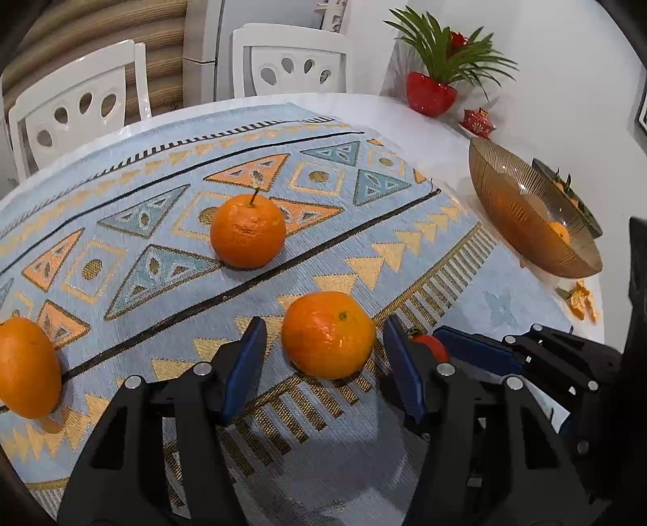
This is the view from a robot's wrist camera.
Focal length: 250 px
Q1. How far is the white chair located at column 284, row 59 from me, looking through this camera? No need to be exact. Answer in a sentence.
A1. The distance from the camera to the white chair located at column 284, row 59 is 47 cm.

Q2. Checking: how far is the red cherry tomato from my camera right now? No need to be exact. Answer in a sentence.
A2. From where the picture was taken, the red cherry tomato is about 11 cm away.

